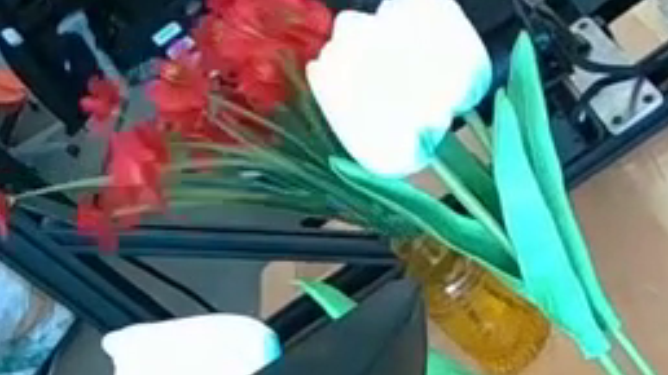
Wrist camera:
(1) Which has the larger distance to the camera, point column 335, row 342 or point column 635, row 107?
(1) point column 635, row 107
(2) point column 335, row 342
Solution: 1
